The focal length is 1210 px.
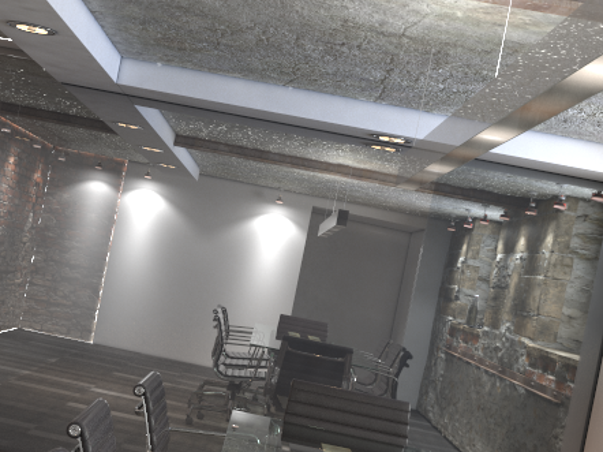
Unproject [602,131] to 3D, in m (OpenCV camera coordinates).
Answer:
(1.36, -0.43, 5.76)

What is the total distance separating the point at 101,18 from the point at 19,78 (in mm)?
1518

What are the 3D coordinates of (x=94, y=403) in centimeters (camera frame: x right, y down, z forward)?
(-51, 44, 296)

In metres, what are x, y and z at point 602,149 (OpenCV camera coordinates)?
(1.44, -0.37, 6.10)

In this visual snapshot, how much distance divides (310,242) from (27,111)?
1.68 m

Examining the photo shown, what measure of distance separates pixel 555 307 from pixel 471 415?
706 mm

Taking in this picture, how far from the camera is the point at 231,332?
6.43 m

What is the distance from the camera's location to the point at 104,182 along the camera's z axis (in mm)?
6445

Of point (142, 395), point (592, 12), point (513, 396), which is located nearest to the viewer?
point (592, 12)

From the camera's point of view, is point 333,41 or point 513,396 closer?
point 333,41

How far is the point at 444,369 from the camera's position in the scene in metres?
6.43

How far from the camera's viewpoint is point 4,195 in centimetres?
643

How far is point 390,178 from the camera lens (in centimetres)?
648

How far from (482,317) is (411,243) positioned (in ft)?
1.73

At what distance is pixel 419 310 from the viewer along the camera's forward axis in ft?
21.1

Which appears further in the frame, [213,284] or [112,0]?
[213,284]

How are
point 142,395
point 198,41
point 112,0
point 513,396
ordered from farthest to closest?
point 513,396, point 198,41, point 112,0, point 142,395

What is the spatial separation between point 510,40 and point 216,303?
273 cm

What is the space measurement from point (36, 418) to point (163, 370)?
0.74 m

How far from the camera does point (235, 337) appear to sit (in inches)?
253

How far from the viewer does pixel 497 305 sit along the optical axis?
21.2ft

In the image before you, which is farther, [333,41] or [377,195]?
[377,195]

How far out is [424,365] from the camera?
21.1ft
